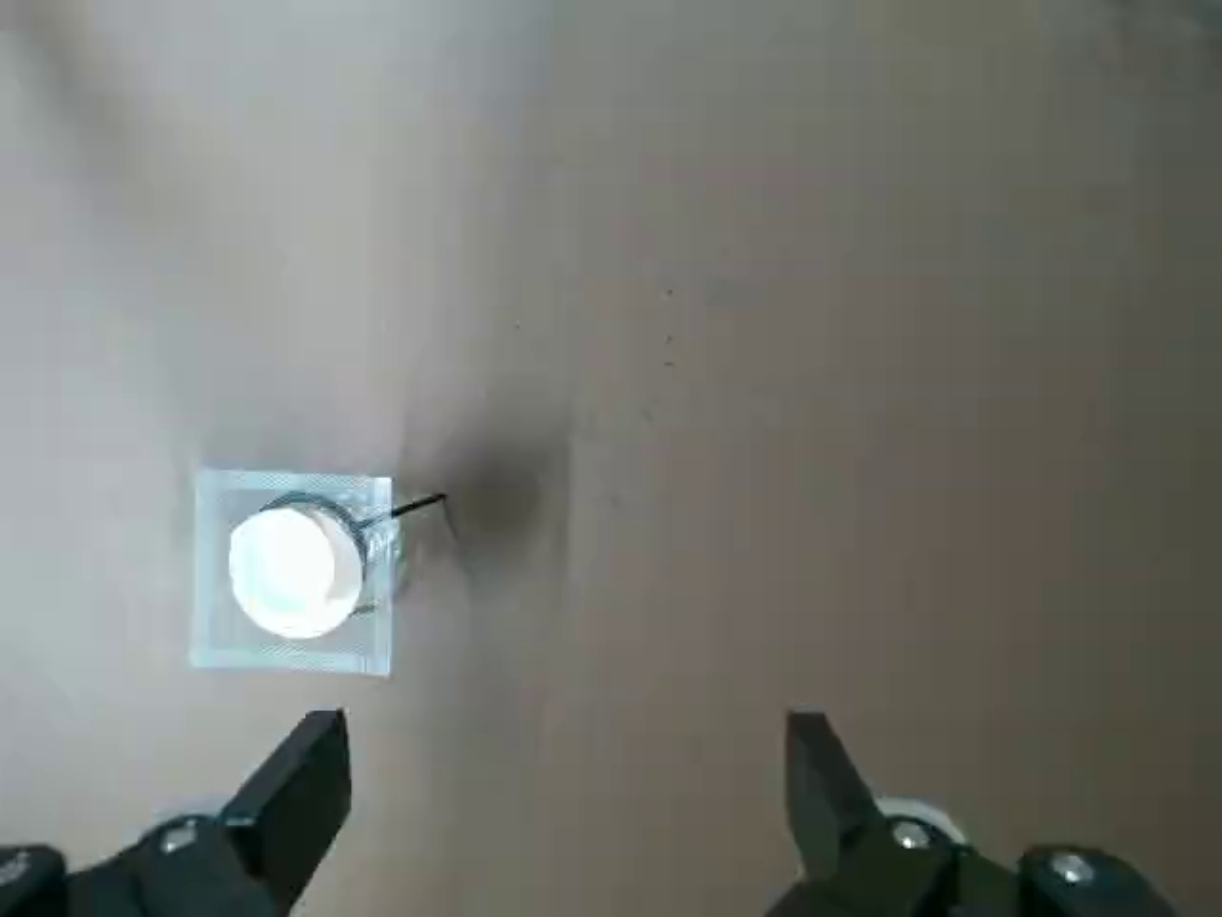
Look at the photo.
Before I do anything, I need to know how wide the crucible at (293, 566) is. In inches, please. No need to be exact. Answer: 3 in
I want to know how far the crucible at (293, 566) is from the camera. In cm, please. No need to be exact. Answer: 45 cm
